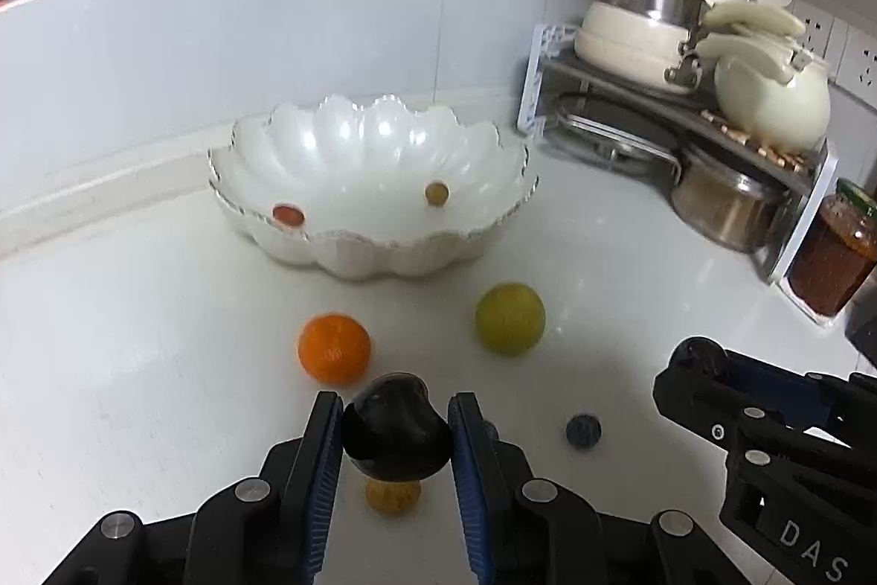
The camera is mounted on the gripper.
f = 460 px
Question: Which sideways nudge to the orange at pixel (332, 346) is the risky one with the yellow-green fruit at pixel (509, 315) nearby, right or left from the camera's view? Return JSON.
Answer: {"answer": "right"}

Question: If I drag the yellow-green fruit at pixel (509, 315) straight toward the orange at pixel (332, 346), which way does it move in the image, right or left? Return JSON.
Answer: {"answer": "left"}

